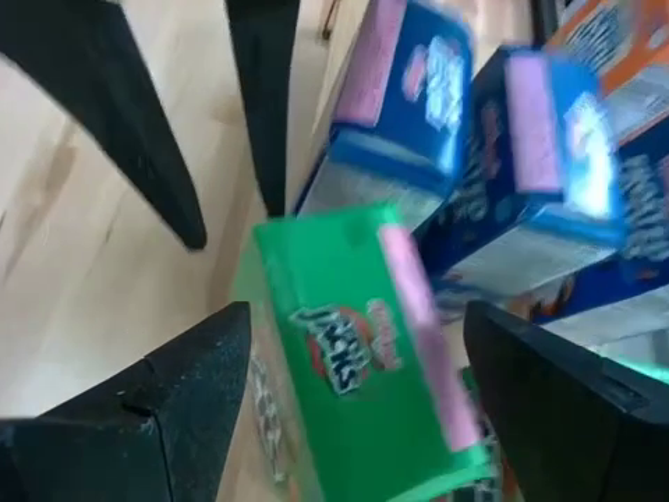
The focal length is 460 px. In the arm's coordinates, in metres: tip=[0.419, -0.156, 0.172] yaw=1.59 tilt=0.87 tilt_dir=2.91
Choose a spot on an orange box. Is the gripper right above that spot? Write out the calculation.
Orange box: pixel (661, 48)
Where the gripper would land: (371, 325)
Offset right in the image ≈ 0.146 m
Offset up in the image ≈ 0.142 m
Image right, in the arm's axes = (cos(yaw), sin(yaw)) = (cos(1.59), sin(1.59)) = (-0.019, 1.000)
Image up, in the arm's axes = (-sin(yaw), cos(yaw)) = (-1.000, -0.019)
Move = offset right · image right + offset up · image up = 0.146 · (-0.019, 1.000) + 0.142 · (-1.000, -0.019) = (-0.145, 0.143) m
New position = tip + move = (0.419, -0.156) + (-0.145, 0.143) = (0.274, -0.013) m
Distance to move = √((-0.145)² + 0.143²) = 0.204 m
Lined up (within 0.02 m)? 0.204 ≥ 0.02, so no
